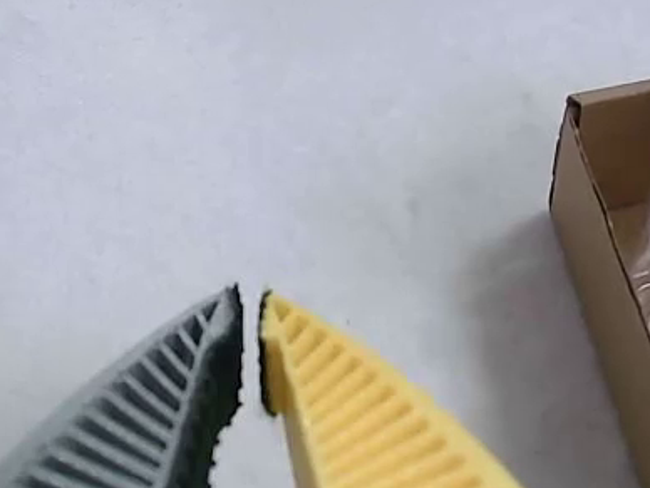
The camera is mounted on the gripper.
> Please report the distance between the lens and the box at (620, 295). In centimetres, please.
18.2 cm
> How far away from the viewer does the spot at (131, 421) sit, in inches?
3.9 in
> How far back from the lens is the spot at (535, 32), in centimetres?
29.5 cm
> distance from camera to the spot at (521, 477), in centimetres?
20.3 cm
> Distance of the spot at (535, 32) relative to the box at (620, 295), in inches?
5.8 in
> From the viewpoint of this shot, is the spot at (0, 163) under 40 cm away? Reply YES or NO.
YES
